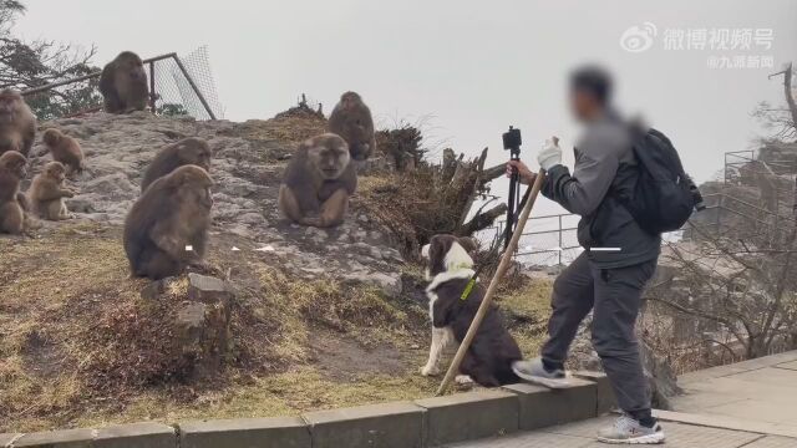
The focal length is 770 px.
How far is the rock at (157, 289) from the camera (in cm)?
620.7
